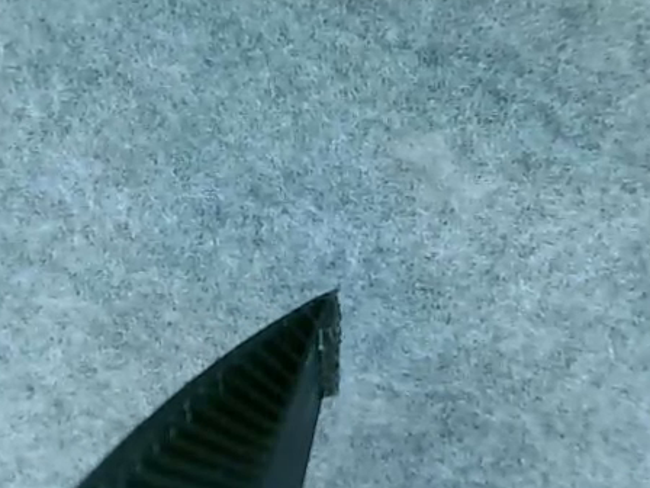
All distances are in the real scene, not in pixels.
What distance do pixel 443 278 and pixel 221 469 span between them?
0.086 metres

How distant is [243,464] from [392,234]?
83 millimetres

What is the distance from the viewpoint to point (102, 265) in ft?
0.603

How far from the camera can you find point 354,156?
16.3 cm

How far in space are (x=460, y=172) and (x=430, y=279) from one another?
0.028m

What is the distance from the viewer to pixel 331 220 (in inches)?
6.58

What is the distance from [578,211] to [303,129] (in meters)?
0.070

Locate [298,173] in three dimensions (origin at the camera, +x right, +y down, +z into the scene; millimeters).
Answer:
(-7, -18, 167)

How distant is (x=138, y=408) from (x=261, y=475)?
109 millimetres

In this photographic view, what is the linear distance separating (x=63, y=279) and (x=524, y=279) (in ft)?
0.407

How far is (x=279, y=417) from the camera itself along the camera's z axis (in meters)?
0.103

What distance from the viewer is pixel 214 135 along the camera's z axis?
0.170 m

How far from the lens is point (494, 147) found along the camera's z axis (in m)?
0.155

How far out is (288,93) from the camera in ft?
0.539

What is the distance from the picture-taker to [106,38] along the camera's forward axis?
0.172 m

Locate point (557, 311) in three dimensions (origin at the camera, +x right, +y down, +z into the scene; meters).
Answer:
(0.056, 0.016, 0.157)

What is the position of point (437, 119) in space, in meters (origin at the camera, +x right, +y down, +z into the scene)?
(0.027, -0.030, 0.157)

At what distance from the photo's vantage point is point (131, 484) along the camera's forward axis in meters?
0.085
